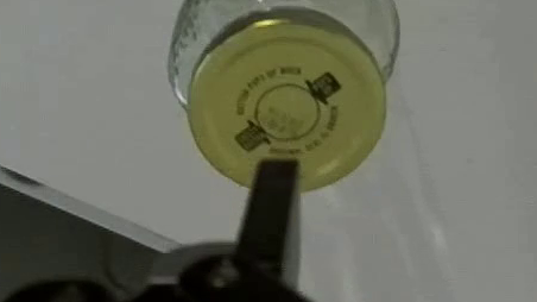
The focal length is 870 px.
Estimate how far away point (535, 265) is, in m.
0.56
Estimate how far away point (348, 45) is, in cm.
27.8
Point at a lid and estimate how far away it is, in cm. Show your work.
Pixel: (289, 87)
Endpoints: (188, 92), (385, 108)
Size in pixels = sqrt((385 - 188)**2 + (108 - 92)**2) = 198 px
Real size ~ 6.4 cm
Depth = focal length * real size / size in pixels = 870 * 6.4 / 198 = 28.1 cm
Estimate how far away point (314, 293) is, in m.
0.55
